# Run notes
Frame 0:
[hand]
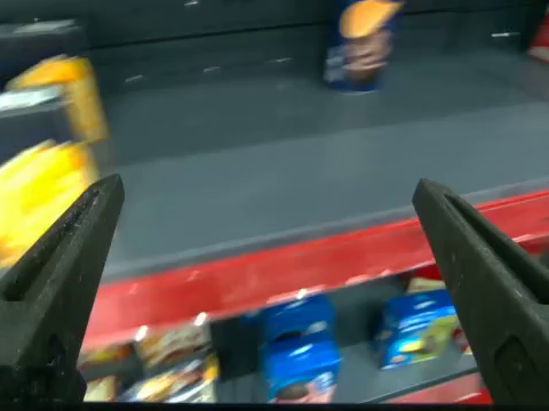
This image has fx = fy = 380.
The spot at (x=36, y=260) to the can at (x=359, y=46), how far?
0.401 m
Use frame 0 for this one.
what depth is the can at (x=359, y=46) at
0.407 m
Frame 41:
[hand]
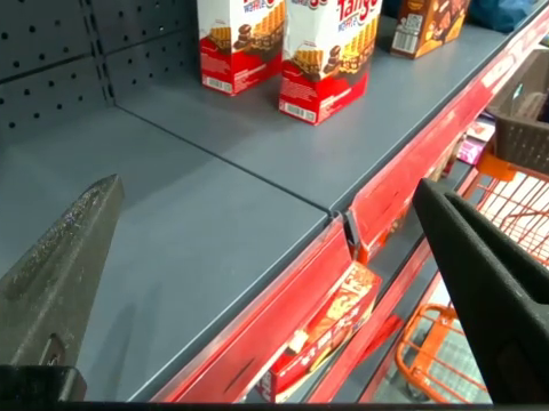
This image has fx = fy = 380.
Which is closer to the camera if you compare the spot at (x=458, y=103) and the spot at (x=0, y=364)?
the spot at (x=0, y=364)
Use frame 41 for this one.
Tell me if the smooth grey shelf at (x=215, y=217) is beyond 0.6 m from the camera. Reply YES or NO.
NO
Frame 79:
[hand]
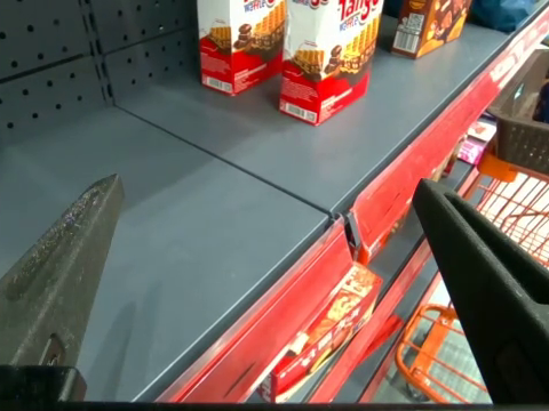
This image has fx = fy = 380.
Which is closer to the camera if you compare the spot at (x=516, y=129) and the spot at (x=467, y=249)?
the spot at (x=467, y=249)
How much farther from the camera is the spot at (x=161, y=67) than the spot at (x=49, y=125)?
0.094 m
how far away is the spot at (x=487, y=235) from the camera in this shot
0.100 m
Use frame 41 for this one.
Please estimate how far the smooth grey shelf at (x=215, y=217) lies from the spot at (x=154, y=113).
0.195 m
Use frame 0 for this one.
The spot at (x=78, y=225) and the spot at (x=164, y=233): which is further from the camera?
the spot at (x=164, y=233)
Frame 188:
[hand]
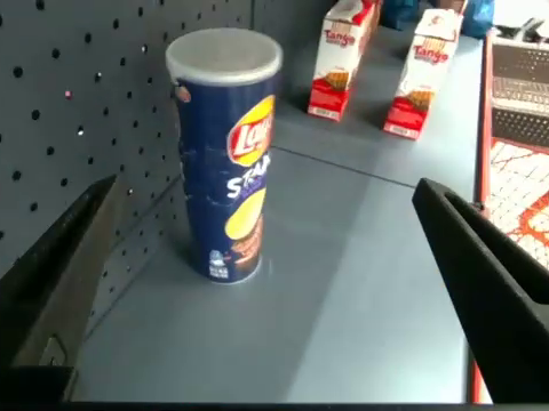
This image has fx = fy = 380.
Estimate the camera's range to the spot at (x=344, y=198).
0.429 m
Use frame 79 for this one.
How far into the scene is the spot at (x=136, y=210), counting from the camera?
0.296 m
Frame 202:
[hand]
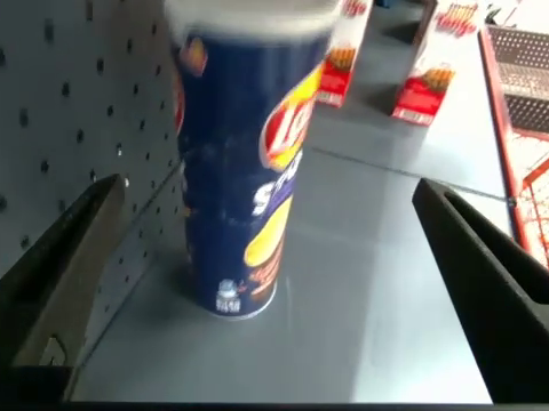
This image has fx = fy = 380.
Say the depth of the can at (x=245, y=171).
0.170 m
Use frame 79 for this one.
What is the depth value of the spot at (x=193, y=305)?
0.238 m
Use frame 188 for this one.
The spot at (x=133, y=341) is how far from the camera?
0.286 m
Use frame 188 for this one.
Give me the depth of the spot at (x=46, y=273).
0.080 m
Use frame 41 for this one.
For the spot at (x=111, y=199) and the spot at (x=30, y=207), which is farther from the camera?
the spot at (x=30, y=207)
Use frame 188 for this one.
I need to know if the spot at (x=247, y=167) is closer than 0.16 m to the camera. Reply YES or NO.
NO
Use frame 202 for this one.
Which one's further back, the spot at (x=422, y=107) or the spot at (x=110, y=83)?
the spot at (x=422, y=107)
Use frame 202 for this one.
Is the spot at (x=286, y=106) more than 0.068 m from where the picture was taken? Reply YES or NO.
YES
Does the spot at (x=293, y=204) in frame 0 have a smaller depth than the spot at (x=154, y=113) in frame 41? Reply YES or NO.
YES
